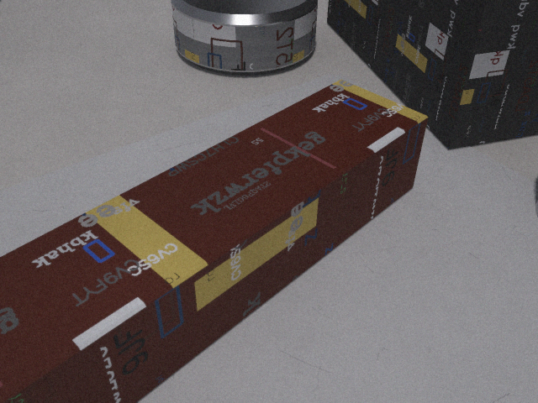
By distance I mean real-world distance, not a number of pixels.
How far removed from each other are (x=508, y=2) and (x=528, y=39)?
0.074 feet

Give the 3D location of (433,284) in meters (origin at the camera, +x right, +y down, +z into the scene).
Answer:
(0.058, 0.029, 0.202)

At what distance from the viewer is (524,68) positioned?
0.249 metres

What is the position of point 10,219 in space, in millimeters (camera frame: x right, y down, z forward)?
(-102, 7, 225)

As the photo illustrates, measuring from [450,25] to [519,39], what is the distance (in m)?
0.028

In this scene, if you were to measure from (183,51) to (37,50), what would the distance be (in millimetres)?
92

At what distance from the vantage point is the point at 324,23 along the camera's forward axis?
383mm

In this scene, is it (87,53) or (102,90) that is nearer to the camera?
(102,90)

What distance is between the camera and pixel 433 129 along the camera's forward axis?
0.906 ft

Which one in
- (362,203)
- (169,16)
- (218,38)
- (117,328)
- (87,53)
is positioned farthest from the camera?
(169,16)

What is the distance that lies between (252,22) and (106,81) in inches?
3.42

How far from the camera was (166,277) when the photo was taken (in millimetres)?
154

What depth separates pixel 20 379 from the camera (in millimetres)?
129

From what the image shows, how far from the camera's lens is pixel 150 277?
15.4 centimetres

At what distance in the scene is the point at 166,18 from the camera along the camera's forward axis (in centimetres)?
38.5

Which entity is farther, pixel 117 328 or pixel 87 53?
pixel 87 53

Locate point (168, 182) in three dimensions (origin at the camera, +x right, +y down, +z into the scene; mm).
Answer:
(-33, -6, 186)

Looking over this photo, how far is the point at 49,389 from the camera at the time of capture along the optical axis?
0.134 meters

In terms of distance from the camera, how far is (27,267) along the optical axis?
0.511ft

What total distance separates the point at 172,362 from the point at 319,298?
55 millimetres

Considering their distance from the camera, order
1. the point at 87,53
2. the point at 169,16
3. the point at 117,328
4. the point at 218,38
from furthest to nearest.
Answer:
the point at 169,16, the point at 87,53, the point at 218,38, the point at 117,328

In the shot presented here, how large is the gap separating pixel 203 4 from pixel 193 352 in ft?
0.675

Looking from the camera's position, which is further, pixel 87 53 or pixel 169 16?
pixel 169 16
